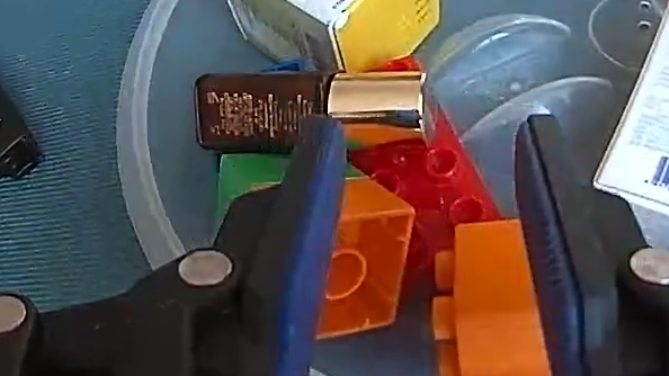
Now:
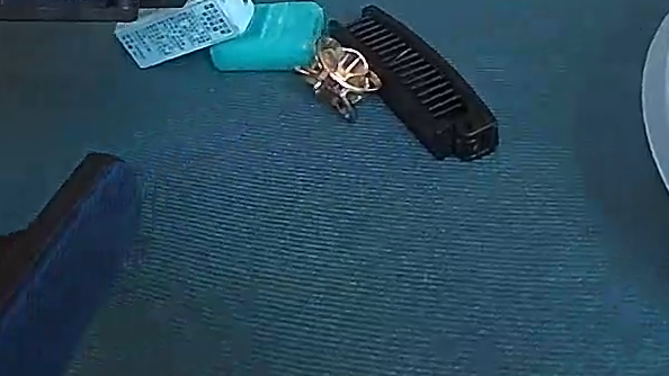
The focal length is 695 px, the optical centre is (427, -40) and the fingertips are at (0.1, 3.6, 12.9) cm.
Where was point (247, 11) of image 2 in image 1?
out of view
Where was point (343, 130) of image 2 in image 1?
out of view
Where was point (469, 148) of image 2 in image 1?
[8, 168]
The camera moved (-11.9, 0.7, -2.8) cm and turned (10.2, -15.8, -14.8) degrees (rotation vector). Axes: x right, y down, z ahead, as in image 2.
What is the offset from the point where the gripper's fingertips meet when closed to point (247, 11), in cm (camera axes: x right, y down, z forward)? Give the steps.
In image 1: out of view, so can't triangulate
Depth by eye ~ 30.4 cm
Right of the camera ~ -8.1 cm
Down from the camera ~ 2.3 cm
Offset = (right, down, depth) - fingertips = (-8.1, 2.3, 30.4) - (0.1, 3.6, 12.9) = (-8.2, -1.3, 17.5) cm
Would closing now pinch that exact spot? no
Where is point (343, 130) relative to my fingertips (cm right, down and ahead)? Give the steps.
In image 1: out of view, so can't triangulate
Depth by eye ~ 26.9 cm
Right of the camera ~ -3.4 cm
Down from the camera ~ 6.7 cm
Offset = (right, down, depth) - fingertips = (-3.4, 6.7, 26.9) - (0.1, 3.6, 12.9) = (-3.5, 3.1, 14.0) cm
Would closing now pinch that exact spot? no
